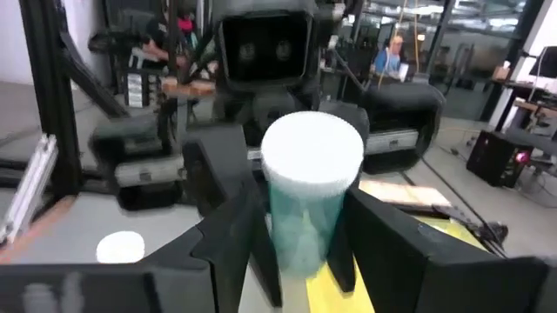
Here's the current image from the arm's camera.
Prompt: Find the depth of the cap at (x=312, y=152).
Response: approx. 73mm

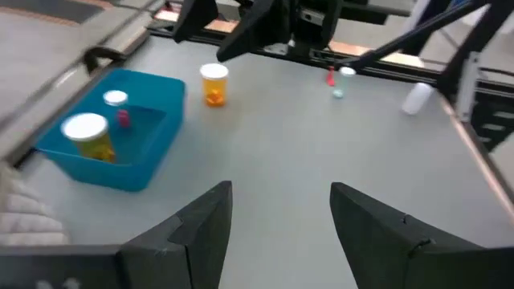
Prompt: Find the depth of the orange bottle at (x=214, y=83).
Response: approx. 452mm

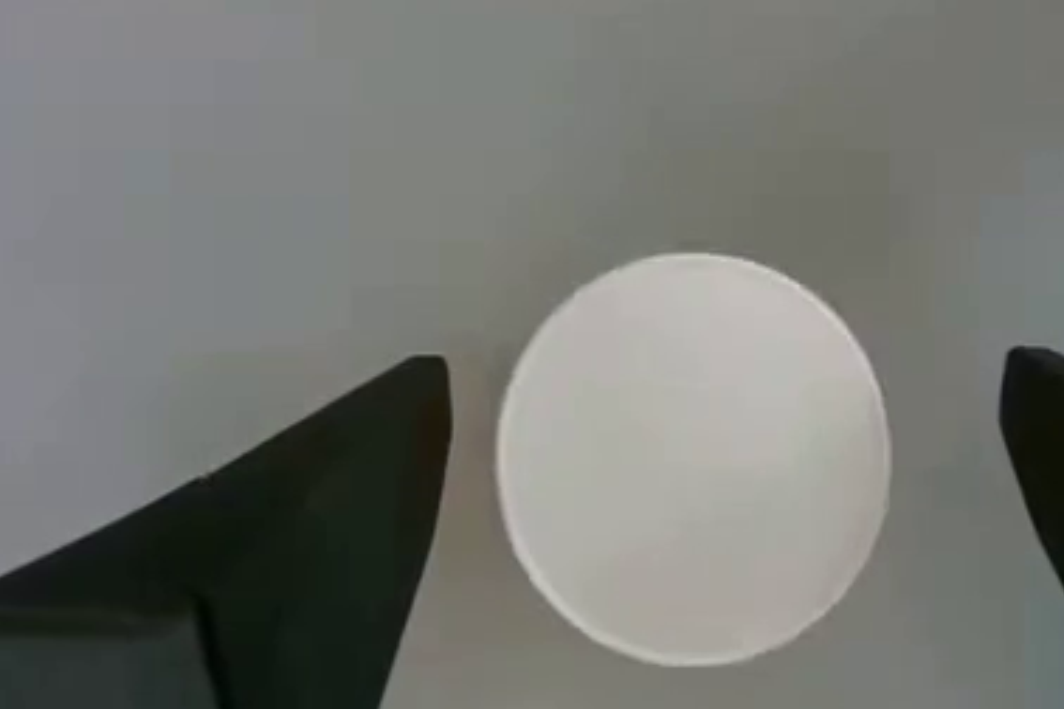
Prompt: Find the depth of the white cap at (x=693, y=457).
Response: approx. 98mm

